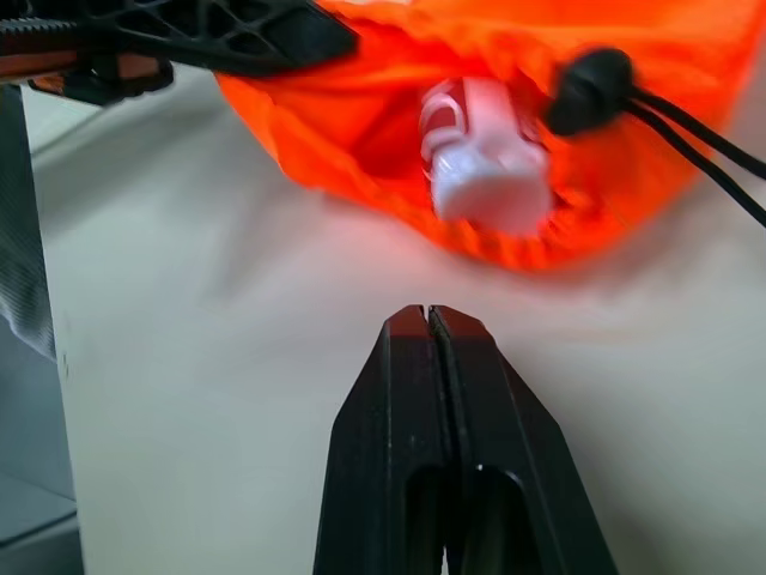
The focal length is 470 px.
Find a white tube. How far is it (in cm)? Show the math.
Position in the image: (484, 163)
Endpoints: (474, 79), (494, 229)
Span in pixels = √((494 - 474)² + (229 - 79)²) = 151 px
Real span ≈ 3.9 cm
Depth = focal length · real span / span in pixels = 470 · 3.9 / 151 = 12.1 cm
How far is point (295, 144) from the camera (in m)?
0.138
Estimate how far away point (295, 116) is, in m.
0.133
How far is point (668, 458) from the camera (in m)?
0.096
